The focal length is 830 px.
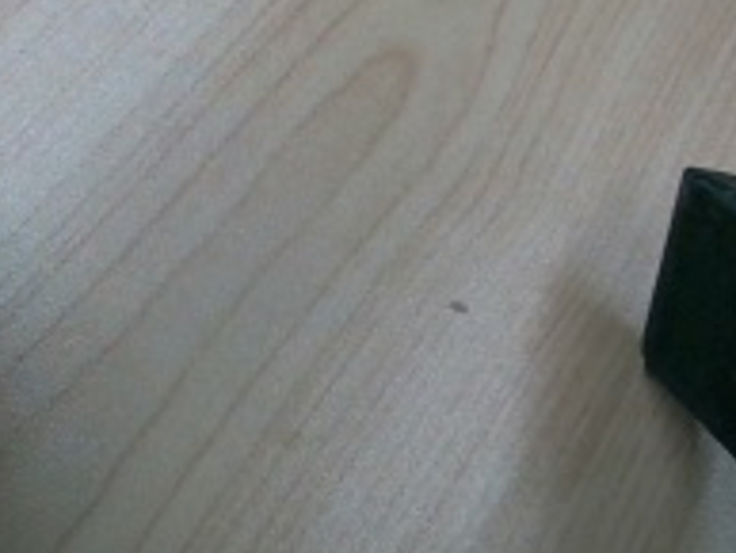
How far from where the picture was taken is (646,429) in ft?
0.335

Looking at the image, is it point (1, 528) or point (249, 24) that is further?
point (249, 24)

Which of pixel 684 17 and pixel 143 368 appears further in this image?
pixel 684 17

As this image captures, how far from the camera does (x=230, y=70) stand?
0.357 ft

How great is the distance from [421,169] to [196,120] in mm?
30

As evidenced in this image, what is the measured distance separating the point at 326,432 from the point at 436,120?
4.4 centimetres

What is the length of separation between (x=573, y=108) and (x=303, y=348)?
0.050 metres

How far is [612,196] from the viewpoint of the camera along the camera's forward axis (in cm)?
11.2

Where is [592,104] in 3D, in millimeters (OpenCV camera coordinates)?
(29, -23, 117)

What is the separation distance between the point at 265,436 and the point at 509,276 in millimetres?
36

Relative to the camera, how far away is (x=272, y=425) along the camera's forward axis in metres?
0.094

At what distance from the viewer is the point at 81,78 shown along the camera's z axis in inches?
4.12

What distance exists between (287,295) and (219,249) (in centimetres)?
1.0

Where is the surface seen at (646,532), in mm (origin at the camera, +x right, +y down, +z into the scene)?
(29, 27, 98)

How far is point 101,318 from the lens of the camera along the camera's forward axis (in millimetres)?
94

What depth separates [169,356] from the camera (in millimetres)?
94

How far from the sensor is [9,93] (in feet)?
0.334

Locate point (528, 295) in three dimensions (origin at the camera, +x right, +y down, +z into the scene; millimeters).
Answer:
(19, 2, 105)

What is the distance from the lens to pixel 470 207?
0.354 ft

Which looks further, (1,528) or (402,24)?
(402,24)
